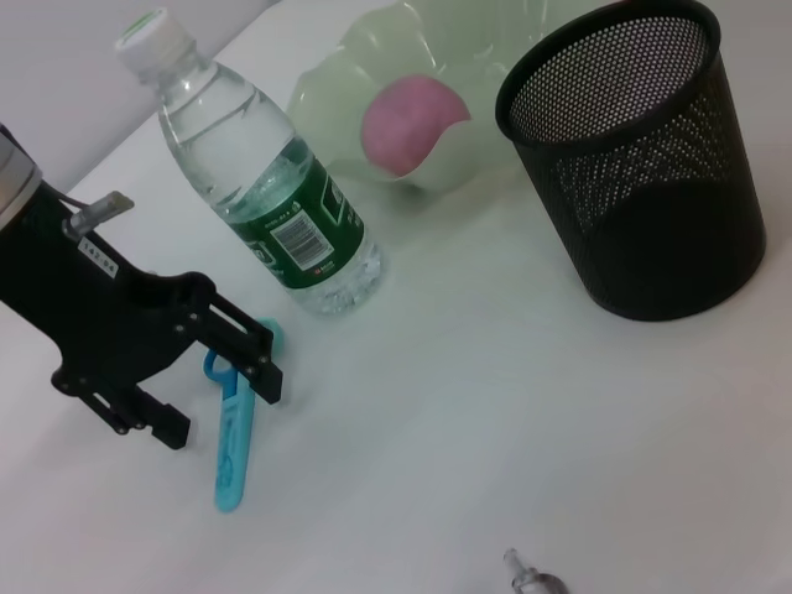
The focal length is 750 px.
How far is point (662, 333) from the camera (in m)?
0.31
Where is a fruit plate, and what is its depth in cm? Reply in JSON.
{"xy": [465, 43], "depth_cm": 53.5}
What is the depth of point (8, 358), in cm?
59.9
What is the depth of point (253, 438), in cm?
39.5
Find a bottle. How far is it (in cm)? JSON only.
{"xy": [238, 149], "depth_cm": 35.8}
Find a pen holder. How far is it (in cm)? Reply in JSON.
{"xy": [650, 87], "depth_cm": 31.3}
